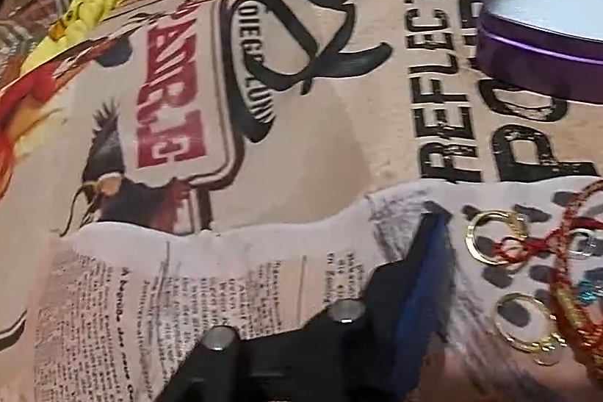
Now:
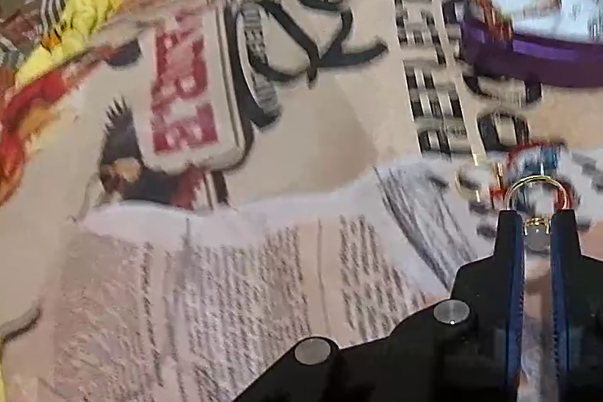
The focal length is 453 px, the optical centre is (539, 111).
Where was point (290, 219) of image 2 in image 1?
[273, 251]
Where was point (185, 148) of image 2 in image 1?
[171, 160]
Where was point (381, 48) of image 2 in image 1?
[386, 50]
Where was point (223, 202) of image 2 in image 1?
[206, 225]
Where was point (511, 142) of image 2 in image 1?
[530, 165]
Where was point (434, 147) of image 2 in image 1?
[438, 171]
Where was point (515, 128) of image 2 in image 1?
[536, 148]
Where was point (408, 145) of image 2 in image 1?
[408, 168]
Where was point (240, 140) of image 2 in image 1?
[230, 153]
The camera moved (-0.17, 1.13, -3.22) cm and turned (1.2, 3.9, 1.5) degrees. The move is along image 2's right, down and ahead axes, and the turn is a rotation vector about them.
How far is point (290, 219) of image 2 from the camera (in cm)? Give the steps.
Match in image 1: (273, 251)
Lens distortion: too large to triangulate
Estimated depth: about 16.2 cm
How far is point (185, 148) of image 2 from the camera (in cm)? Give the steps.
Match in image 1: (171, 160)
Lens distortion: too large to triangulate
Estimated depth: about 17.7 cm
